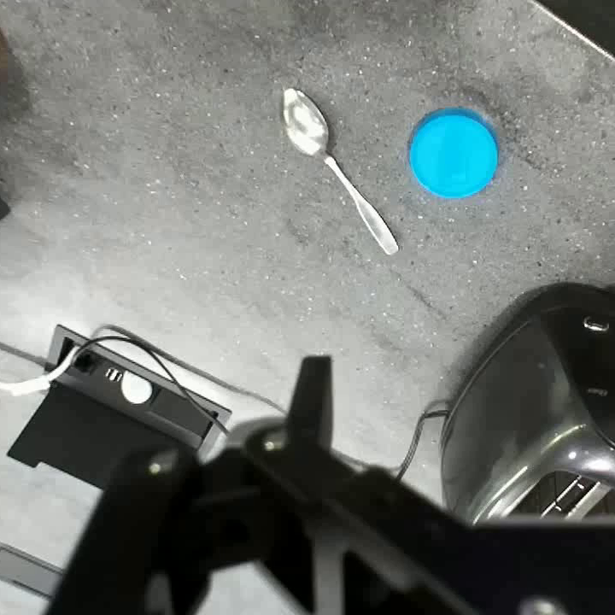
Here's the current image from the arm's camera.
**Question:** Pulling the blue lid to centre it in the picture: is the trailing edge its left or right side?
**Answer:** right

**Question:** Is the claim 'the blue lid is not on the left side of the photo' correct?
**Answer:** yes

